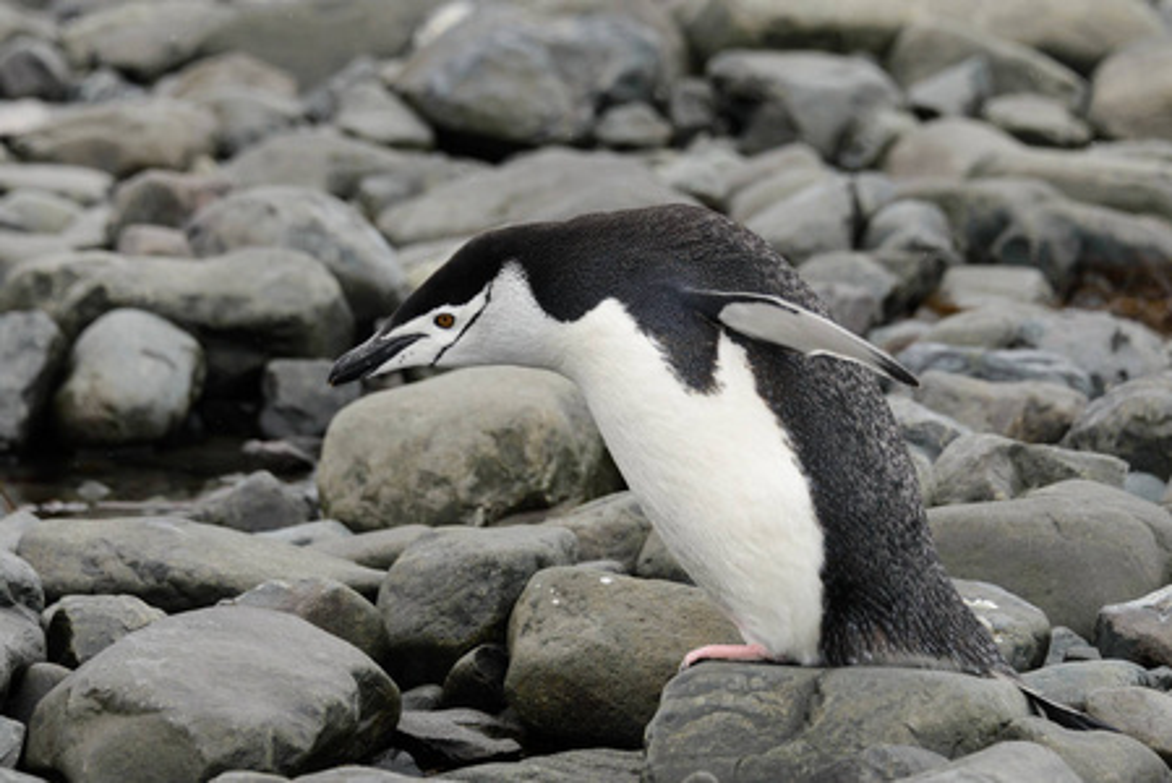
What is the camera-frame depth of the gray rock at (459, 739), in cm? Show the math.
Edge pixels: (399, 738), (519, 735)
True size across the line of sight: about 29.2 cm
Size in the image = sqrt((519 - 399)^2 + (738 - 735)^2) = 120 px
Focal length: about 3680 px
Depth = focal length * true size / size in the image = 3680 * 29.2 / 120 = 895.5 cm
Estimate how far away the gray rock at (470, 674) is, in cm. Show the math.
Edge pixels: (488, 643), (488, 713)
True size across the line of sight: about 18.2 cm
Size in the image = 713 - 643 = 70 px
Depth = focal length * true size / size in the image = 3680 * 18.2 / 70 = 956.8 cm
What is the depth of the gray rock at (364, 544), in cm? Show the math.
Edge pixels: (311, 548), (433, 527)
True size across the line of sight: about 38.0 cm
Size in the image = sqrt((433 - 311)^2 + (548 - 527)^2) = 124 px
Depth = focal length * true size / size in the image = 3680 * 38.0 / 124 = 1127.7 cm
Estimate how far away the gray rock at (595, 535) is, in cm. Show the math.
Edge pixels: (545, 521), (650, 528)
True size across the line of sight: about 31.4 cm
Size in the image = sqrt((650 - 545)^2 + (528 - 521)^2) = 105 px
Depth = focal length * true size / size in the image = 3680 * 31.4 / 105 = 1100.5 cm
